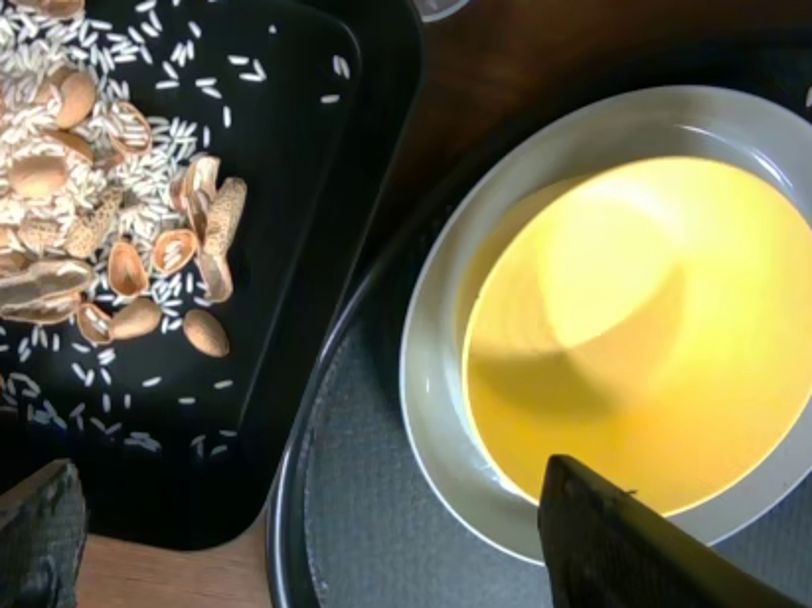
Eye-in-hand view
**How far to go forward till I'm level with the black tray near (313, 6)?**
~15.0 centimeters

**Q: in the gripper frame, how should the end effector translate to align with the grey-white plate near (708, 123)?**
right: 13.8 centimeters, up: 1.9 centimeters

**Along the gripper's pointing direction, how far is the fingertip plane from the grey-white plate?**
~15.4 centimeters

**Give the up/down error between the gripper's forward axis and the black tray near (313, 6), measured in the wrist camera view.**
up: 5.7 centimeters

